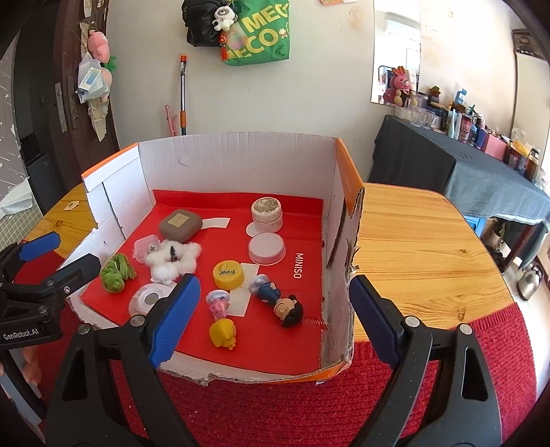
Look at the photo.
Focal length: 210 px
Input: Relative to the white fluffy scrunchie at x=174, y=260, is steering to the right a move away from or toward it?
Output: Away from.
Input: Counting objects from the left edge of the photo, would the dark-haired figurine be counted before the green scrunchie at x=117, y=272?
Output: No.
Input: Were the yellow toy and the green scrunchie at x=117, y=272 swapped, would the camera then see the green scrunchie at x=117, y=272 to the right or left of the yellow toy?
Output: Right.
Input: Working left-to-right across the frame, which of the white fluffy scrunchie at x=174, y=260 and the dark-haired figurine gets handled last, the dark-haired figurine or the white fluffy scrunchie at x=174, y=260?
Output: The dark-haired figurine.
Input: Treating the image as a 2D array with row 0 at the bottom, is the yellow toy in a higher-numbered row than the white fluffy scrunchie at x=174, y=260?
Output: No.
